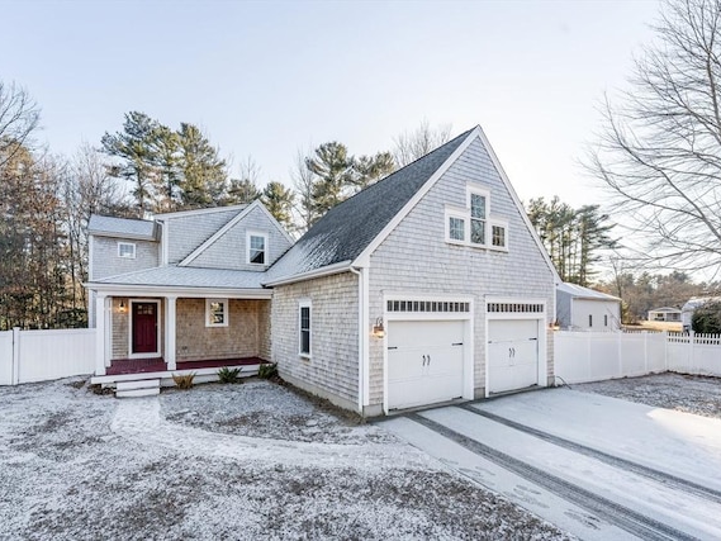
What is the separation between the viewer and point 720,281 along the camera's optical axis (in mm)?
10939

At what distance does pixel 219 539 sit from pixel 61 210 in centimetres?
2145

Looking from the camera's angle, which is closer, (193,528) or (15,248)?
(193,528)

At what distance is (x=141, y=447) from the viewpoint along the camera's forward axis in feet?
18.7

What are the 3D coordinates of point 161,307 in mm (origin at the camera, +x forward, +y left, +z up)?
(12894, 7347, -1352)

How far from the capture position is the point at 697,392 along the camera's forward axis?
10.4m

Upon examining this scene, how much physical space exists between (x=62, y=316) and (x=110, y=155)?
436 inches

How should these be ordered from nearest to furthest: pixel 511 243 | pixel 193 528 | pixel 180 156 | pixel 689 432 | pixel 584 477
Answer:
pixel 193 528
pixel 584 477
pixel 689 432
pixel 511 243
pixel 180 156

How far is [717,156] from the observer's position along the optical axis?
11.0 m

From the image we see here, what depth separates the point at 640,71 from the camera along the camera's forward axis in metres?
11.6

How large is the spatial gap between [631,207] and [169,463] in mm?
13968

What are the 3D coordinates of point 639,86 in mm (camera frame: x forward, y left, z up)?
(11689, -8887, 5871)

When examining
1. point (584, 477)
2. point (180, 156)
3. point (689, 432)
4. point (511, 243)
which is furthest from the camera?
point (180, 156)

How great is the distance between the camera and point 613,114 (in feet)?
38.7

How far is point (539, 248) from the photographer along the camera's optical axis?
409 inches

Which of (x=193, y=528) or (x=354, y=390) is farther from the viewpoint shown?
(x=354, y=390)

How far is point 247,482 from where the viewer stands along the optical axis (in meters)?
4.59

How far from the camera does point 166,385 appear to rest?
32.6ft

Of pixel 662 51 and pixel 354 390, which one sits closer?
pixel 354 390

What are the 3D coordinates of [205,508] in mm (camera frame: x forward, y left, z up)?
(3954, 1744, -2682)

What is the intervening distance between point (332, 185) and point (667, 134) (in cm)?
1705

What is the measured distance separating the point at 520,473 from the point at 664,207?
10.5m

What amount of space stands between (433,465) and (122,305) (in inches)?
471
